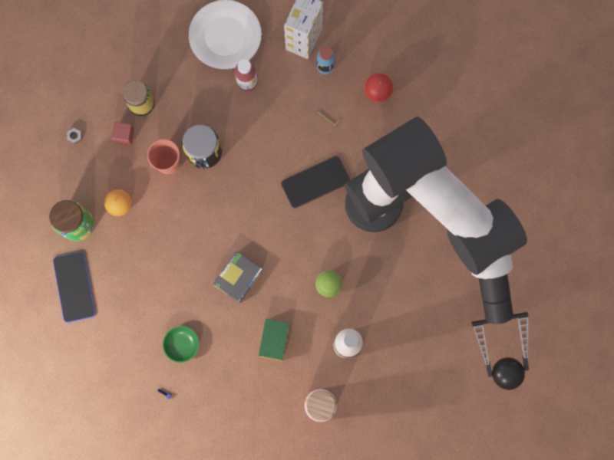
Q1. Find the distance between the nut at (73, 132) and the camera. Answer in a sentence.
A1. The depth is 2.30 m.

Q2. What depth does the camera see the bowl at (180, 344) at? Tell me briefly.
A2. 2.22 m, roughly.

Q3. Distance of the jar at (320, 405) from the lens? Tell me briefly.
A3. Maybe 2.08 m.

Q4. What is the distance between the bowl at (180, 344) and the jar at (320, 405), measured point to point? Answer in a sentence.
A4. I get 0.37 m.

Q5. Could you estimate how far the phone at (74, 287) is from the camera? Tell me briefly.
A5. 2.24 m or so.

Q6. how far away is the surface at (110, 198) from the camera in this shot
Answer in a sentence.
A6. Its depth is about 2.22 m.

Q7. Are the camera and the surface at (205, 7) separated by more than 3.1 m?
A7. no

